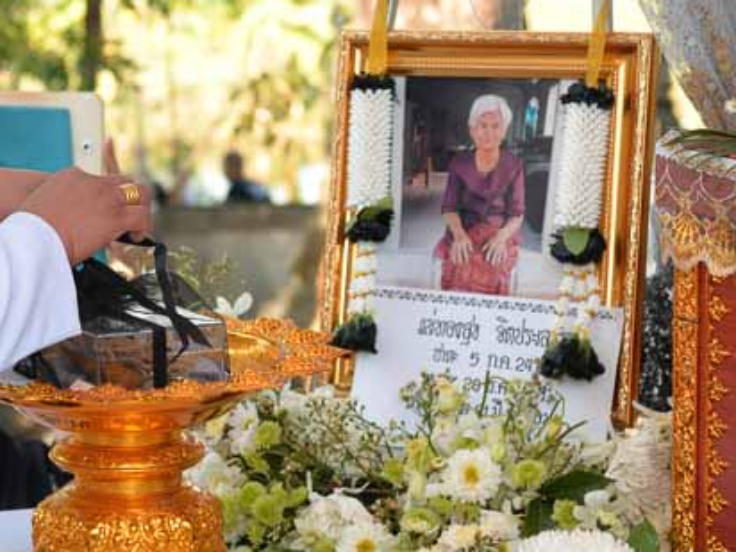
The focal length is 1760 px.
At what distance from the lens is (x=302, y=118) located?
711cm

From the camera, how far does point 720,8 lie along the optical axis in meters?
2.44

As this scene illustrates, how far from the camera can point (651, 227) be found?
2654 mm

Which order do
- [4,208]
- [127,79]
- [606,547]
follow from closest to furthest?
[606,547], [4,208], [127,79]

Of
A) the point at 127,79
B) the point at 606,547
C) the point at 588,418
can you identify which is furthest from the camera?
the point at 127,79

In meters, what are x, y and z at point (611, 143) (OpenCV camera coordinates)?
(0.33, -0.18, 2.47)

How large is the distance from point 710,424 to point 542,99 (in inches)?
25.9

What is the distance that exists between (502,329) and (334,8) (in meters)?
4.61

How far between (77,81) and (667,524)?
4266 mm

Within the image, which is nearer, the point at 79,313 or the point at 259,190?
the point at 79,313

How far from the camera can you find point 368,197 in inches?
100.0

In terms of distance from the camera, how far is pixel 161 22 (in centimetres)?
736

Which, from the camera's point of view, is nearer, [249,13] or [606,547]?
[606,547]

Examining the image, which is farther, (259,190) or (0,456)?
(259,190)

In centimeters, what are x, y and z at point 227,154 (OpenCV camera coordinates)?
(-59, -51, 736)

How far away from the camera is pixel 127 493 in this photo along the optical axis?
179cm

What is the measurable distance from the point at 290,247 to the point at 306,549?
15.0ft

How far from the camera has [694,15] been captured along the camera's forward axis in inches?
97.0

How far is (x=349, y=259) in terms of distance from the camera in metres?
2.55

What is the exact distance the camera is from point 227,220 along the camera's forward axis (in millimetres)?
6519

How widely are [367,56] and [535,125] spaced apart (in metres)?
0.26

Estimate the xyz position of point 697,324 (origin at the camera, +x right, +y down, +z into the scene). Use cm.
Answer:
(37, 5, 204)

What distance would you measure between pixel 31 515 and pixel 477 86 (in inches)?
35.6
